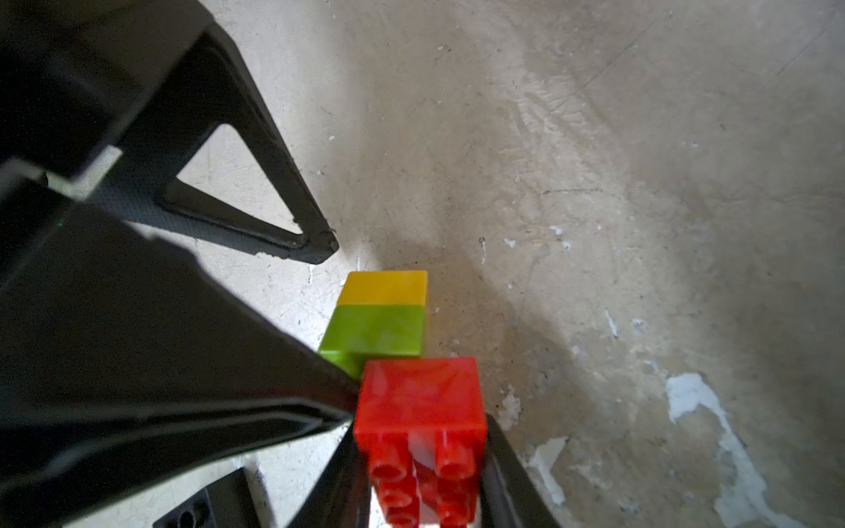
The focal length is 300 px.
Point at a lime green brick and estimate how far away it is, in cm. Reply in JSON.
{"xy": [368, 332], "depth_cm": 9.3}
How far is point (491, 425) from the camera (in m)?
0.088
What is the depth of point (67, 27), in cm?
4.5
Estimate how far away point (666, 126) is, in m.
0.127
